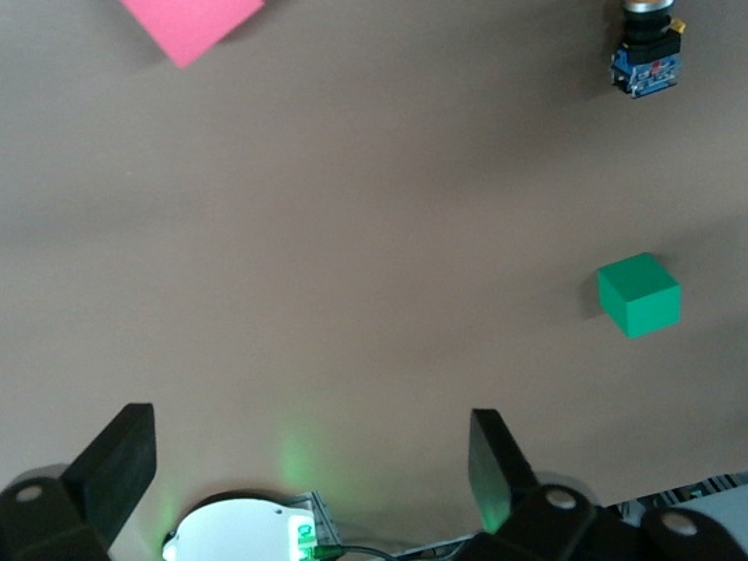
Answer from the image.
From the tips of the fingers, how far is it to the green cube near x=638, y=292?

The green cube near x=638, y=292 is 16.0 inches away.

